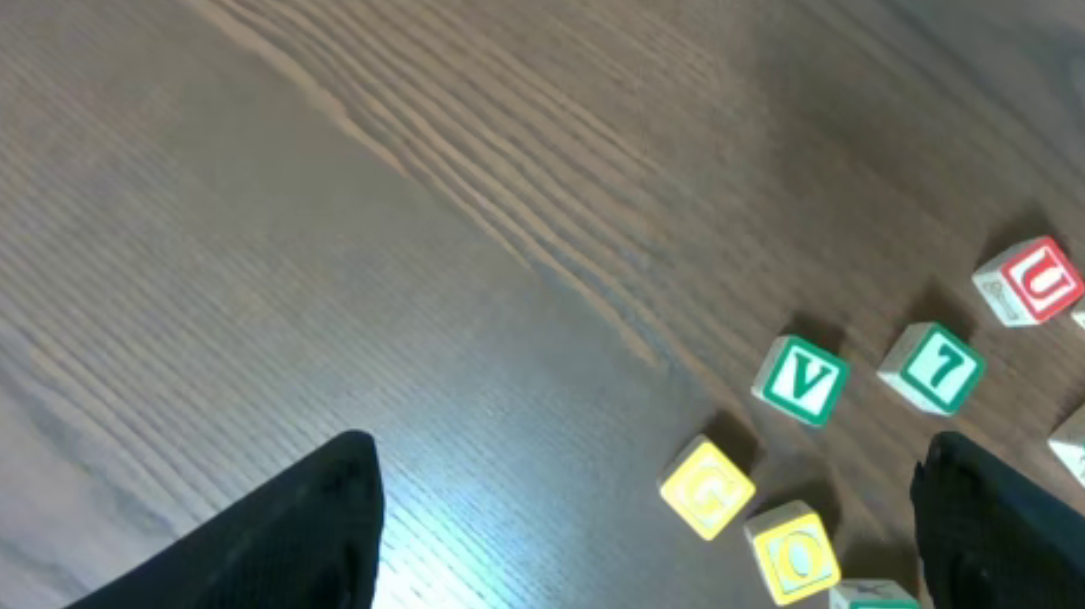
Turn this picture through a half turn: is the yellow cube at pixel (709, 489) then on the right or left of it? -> Left
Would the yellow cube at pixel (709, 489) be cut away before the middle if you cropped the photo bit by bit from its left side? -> No
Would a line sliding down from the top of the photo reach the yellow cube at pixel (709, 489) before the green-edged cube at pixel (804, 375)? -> No
